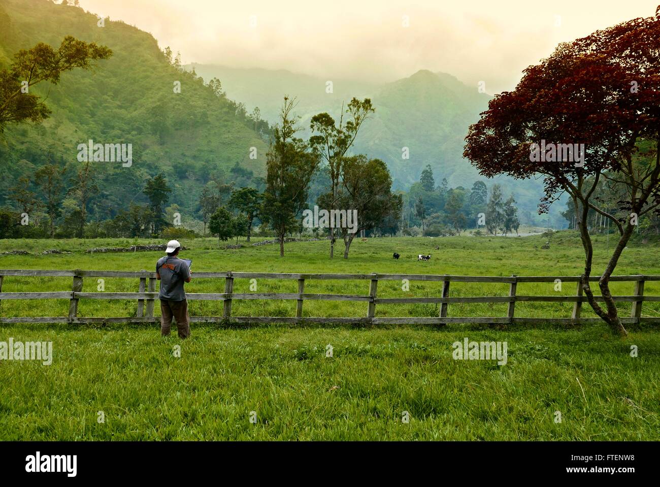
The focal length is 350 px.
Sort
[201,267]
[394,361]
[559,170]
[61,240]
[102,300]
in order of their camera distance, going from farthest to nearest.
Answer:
1. [61,240]
2. [201,267]
3. [102,300]
4. [559,170]
5. [394,361]

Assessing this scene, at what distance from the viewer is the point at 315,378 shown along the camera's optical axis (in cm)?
588

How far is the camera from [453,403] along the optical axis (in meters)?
4.98

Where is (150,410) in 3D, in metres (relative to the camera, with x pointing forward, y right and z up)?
(4.54, -2.30, -2.13)

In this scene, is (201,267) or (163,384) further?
(201,267)

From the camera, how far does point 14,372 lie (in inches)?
222

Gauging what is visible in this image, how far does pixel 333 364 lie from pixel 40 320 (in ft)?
26.7

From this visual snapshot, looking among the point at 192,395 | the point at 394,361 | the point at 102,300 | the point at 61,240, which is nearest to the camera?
the point at 192,395

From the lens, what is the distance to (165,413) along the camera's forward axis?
4.46 metres

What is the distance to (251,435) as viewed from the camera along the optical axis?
4.00m

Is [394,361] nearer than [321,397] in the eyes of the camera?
No

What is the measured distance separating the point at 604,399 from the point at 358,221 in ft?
138

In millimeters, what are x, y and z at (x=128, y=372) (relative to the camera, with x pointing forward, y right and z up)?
(5852, -3327, -2132)

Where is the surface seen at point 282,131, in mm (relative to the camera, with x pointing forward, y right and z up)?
(40094, -5376, 12707)

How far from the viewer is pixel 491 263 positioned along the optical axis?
121 ft

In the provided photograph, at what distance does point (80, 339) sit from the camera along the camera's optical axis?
804cm

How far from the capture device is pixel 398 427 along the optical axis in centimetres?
425

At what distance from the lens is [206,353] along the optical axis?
23.0 feet

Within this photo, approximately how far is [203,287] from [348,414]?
42.1ft

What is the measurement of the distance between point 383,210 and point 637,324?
3864cm

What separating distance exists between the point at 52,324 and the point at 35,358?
3.62 meters

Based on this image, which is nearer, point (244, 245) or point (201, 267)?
point (201, 267)
